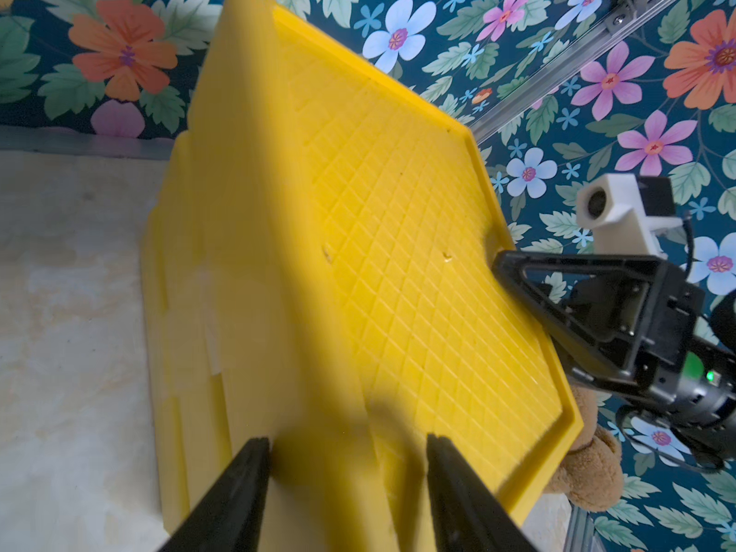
### Camera distance of the spot at pixel <151, 42>? In cm, please. Return JSON.
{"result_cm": 23.9}

### How far away from the viewer does the spot at pixel <266, 132> sit? In cm, please. Return JSON.
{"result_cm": 9.7}

### The spot at pixel <134, 43> or the spot at pixel <396, 460>, farther from camera? Return JSON.
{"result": "spot at pixel <134, 43>"}

### What's the distance from my viewpoint to the spot at pixel <27, 376>? In cm, please. Return JSON.
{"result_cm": 19.1}

### Of the two, the spot at pixel <520, 212> and the spot at pixel <681, 117>, which is closest to the camera? Return JSON.
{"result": "spot at pixel <681, 117>"}

### What is the direct line distance between the spot at pixel <27, 376> and the spot at pixel <151, 42>? In cm, please. Return JSON.
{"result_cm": 24.8}

